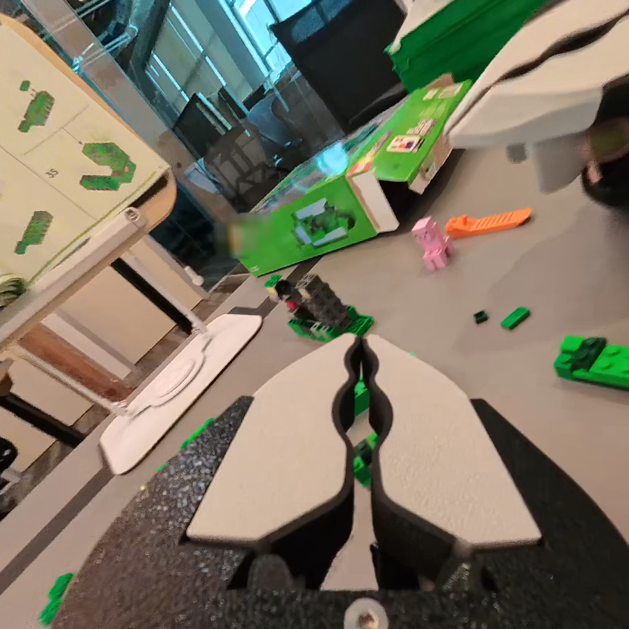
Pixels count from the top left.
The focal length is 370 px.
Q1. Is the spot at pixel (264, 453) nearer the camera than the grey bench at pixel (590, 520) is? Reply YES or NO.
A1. NO

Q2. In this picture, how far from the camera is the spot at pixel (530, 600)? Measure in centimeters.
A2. about 4.6 centimeters

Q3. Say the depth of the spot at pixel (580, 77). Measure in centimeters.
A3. about 14.1 centimeters

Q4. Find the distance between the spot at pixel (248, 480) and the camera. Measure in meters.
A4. about 0.072 meters

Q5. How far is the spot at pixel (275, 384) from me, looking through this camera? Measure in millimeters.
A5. about 101 millimeters

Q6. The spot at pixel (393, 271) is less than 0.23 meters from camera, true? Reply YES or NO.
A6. NO

